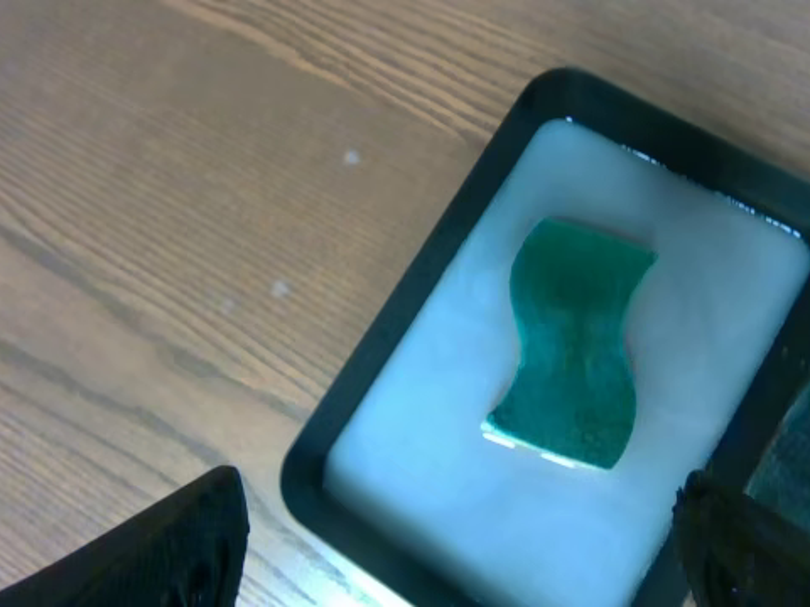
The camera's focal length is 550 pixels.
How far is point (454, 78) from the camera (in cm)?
33.9
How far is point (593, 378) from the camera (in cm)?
26.5
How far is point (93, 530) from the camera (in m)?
0.30
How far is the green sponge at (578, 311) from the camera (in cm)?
27.0
